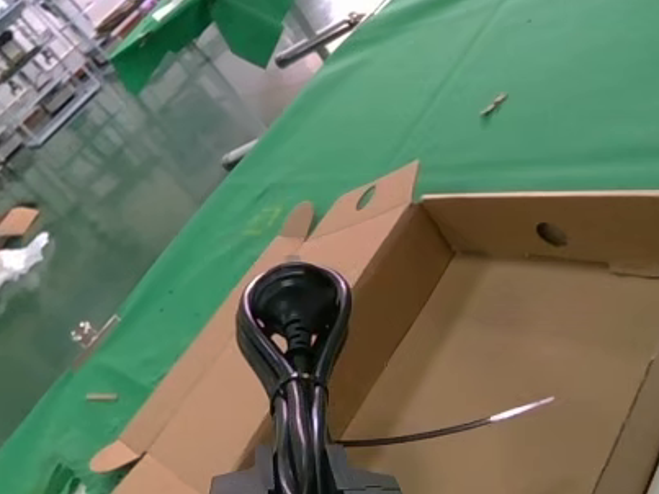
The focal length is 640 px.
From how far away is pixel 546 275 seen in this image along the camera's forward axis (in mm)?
400

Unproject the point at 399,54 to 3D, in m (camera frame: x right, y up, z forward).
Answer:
(0.083, 0.230, 0.772)

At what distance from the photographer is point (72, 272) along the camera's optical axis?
3282 millimetres

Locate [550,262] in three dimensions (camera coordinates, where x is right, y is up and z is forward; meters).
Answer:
(0.135, -0.009, 0.406)

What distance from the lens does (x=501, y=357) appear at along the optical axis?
380mm

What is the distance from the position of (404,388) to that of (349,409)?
0.123 ft

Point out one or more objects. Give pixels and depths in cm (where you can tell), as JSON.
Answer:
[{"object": "thin black tie", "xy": [453, 426]}, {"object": "plug", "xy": [293, 306]}, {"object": "cord", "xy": [293, 385]}, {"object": "box floor", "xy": [527, 385], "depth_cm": 35.7}]

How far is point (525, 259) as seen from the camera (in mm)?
419

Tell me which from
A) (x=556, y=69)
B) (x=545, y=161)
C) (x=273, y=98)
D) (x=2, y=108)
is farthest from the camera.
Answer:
(x=2, y=108)

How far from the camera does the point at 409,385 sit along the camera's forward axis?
404 millimetres

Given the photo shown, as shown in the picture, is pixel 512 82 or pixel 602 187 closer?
pixel 602 187

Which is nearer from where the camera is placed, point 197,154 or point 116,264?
point 116,264

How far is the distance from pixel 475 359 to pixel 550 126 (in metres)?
0.217

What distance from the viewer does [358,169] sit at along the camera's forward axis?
25.14 inches

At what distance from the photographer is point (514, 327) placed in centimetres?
38.9

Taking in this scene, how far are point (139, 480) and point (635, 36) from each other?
516 mm

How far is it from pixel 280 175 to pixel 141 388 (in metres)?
0.282

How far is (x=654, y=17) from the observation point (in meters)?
0.533
